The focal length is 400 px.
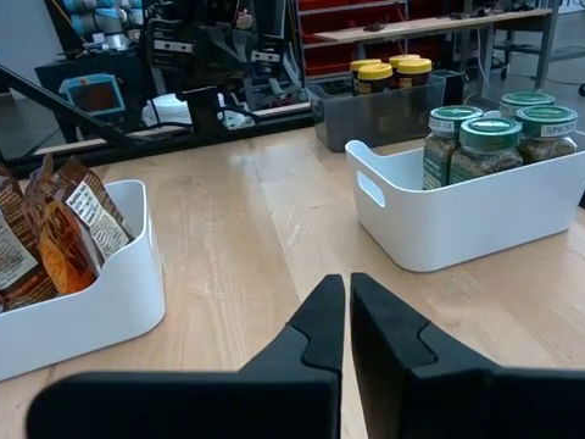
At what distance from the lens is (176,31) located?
19.32 inches

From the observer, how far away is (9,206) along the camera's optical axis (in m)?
0.310

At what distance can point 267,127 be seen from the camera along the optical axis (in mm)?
725

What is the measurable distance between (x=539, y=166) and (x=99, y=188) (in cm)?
35.6

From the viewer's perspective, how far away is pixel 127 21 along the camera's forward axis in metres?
2.392

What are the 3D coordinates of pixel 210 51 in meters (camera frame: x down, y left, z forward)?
(-0.211, 0.103, 0.501)

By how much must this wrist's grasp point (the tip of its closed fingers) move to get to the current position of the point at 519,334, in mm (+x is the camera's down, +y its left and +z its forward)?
(60, -140, 152)

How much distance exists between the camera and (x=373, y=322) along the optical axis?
0.074m

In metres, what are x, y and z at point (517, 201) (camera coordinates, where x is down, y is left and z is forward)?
(-0.014, -0.183, 0.313)

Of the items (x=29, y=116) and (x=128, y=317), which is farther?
(x=29, y=116)

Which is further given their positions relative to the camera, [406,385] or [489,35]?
[489,35]

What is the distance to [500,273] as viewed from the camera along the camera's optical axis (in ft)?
1.038

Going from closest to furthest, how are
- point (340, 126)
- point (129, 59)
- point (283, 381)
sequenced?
point (283, 381) → point (340, 126) → point (129, 59)

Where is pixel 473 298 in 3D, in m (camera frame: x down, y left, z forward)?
(0.060, -0.139, 0.296)

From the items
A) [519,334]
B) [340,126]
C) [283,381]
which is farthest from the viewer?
[340,126]

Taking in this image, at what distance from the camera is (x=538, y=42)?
3.763 meters

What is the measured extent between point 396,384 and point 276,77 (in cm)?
57.2

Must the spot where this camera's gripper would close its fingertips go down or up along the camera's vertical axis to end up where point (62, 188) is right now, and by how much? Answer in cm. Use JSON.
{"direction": "up", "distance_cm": 4.1}

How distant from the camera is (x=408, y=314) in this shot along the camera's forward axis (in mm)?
77

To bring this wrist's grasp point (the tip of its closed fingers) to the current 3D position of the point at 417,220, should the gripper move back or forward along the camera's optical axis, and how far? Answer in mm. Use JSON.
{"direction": "forward", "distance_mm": 190}

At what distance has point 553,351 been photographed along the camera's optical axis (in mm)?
244

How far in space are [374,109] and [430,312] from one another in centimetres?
36.2

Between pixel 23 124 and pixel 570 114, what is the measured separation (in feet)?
15.213

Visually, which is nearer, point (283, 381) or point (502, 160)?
point (283, 381)

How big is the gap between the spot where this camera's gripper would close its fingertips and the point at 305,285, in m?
0.231

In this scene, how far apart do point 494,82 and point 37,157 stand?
164.51 inches

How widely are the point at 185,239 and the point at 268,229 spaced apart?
91 millimetres
